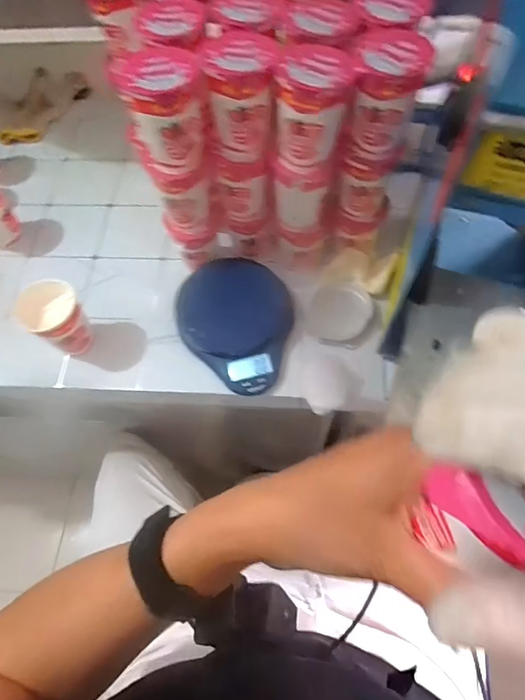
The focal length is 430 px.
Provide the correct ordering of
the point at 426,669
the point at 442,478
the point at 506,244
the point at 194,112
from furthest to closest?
the point at 506,244, the point at 426,669, the point at 194,112, the point at 442,478

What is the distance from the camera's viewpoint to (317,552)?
20.7cm

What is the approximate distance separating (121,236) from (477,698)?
72.1 cm

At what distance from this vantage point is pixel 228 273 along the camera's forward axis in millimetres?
561

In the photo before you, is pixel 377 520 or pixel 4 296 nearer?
pixel 377 520

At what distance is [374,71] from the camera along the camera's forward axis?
1.170 feet

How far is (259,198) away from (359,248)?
0.143 meters

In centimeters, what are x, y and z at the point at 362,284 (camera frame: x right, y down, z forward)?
(13.0, -8.5, 55.8)

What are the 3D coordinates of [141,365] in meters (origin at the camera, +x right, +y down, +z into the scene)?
(-0.151, 0.020, 0.537)

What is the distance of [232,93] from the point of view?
0.391 meters

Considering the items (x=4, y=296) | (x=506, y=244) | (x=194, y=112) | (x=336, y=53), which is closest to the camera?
(x=336, y=53)

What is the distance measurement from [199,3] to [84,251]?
0.344m

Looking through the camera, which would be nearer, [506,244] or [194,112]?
[194,112]

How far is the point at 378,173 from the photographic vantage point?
449 mm

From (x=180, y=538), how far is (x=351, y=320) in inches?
14.11

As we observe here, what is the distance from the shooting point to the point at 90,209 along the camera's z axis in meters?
0.655

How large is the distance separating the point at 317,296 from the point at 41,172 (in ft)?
1.644

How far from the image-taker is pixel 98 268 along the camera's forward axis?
598 millimetres

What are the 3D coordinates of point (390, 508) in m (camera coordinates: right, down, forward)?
(0.060, 0.075, 0.204)

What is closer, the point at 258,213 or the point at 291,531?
the point at 291,531

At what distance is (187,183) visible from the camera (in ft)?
1.501

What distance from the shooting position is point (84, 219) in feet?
2.123

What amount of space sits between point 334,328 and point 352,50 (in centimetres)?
28.2
